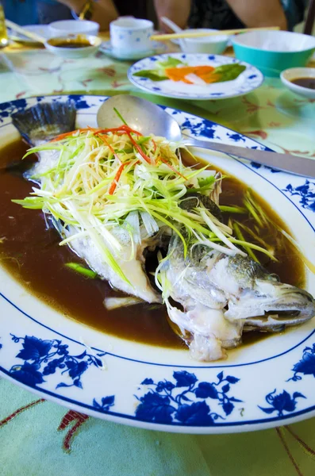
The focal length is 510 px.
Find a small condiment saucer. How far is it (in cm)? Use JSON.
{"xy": [133, 55], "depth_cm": 86.3}
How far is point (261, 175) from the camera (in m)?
0.61
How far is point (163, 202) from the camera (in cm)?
51.2
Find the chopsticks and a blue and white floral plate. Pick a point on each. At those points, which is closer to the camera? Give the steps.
Chopsticks: pixel (210, 34), depth ≈ 87.2 cm
Blue and white floral plate: pixel (194, 90), depth ≈ 73.7 cm
Comparison: 73.7 < 87.2
Closer to the camera: blue and white floral plate
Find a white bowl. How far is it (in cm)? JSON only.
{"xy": [73, 50], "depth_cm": 78.1}
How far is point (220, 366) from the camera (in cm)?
44.1
